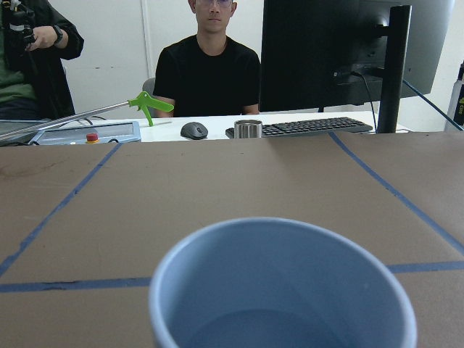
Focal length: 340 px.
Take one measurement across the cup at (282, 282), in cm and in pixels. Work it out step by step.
True size: about 8.9 cm
Edges: (151, 282), (398, 282)
Size in the image = 398 - 151 = 247 px
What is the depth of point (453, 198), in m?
0.395
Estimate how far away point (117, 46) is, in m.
2.327
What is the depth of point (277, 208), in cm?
38.1
